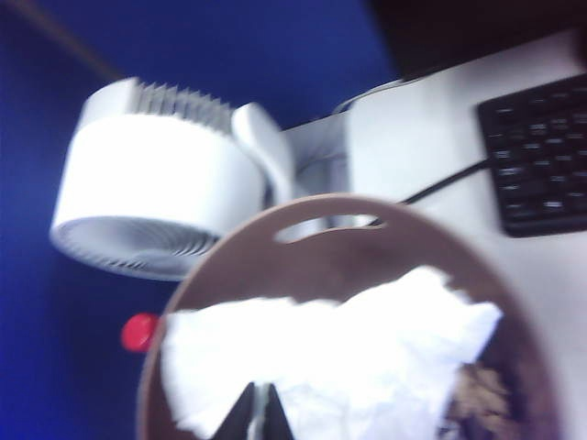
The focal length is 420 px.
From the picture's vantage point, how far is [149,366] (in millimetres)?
230

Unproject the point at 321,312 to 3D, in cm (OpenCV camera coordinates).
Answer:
(0.7, 3.2, 14.8)

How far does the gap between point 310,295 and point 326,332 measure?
0.174 m

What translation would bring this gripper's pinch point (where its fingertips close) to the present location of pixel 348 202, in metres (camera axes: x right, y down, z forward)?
(0.034, -0.048, 0.125)

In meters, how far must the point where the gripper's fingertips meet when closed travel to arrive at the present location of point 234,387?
0.047

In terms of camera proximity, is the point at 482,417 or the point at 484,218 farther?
the point at 484,218

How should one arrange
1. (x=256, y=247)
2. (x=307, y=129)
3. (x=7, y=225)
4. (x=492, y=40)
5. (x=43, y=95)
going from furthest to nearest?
(x=307, y=129), (x=43, y=95), (x=7, y=225), (x=492, y=40), (x=256, y=247)

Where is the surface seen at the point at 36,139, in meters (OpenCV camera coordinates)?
(-0.284, -0.087, 0.449)

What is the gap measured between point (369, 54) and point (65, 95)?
0.371m

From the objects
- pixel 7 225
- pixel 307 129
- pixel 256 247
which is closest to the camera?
pixel 256 247

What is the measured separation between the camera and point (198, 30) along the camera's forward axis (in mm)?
499

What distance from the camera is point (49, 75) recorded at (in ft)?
1.577

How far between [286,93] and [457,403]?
1.442ft

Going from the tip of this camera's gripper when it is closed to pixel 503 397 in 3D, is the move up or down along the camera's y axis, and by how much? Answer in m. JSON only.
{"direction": "down", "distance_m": 0.103}

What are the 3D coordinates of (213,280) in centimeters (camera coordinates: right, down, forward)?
(-5.4, 3.6, 25.6)

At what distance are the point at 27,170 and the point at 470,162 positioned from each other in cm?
46.9

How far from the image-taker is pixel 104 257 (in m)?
0.418

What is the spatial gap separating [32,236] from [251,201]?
0.742 ft

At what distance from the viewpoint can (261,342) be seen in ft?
0.468

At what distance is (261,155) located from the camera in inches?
16.25

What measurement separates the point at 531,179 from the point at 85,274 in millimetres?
478

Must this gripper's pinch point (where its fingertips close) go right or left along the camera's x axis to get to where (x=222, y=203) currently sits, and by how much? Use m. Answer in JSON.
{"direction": "left", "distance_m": 0.062}

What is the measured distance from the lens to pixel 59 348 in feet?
1.393

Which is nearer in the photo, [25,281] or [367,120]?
[25,281]

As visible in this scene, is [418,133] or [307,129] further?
[307,129]

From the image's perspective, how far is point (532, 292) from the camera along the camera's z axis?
389 mm

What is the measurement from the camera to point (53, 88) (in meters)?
0.481
